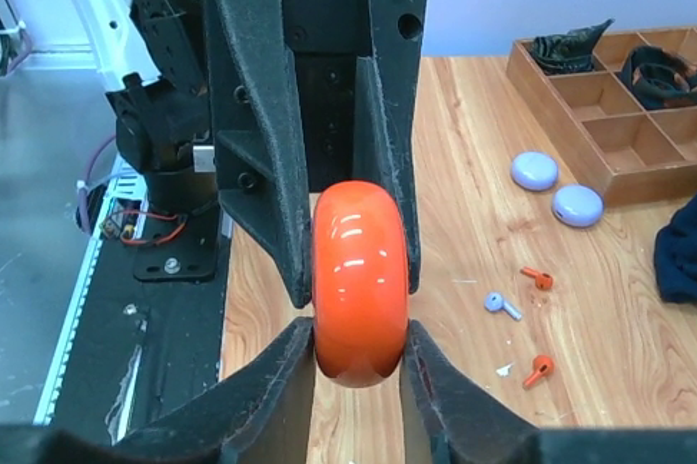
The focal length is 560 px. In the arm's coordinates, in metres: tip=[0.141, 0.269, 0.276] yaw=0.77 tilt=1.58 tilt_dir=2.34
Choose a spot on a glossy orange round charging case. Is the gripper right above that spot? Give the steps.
Glossy orange round charging case: at (359, 235)
Where the gripper would land: (358, 333)
Error right in the image ≈ -0.001 m
Error up in the image ≈ -0.001 m
Image right, in the arm's axes = (cos(yaw), sin(yaw)) = (cos(0.77), sin(0.77)) = (0.718, 0.696)
Image up, in the arm's axes = (-sin(yaw), cos(yaw)) = (-0.696, 0.718)
Move = error right × image right + error up × image up = -0.001 × (0.718, 0.696) + (-0.001) × (-0.696, 0.718) = (0.000, -0.001) m
Goal = tip + move = (0.141, 0.269) + (0.000, -0.001) = (0.141, 0.268) m
Distance to move = √(0.000² + (-0.001)²) = 0.001 m
Lined up (within 0.02 m)? 0.001 < 0.02, so yes
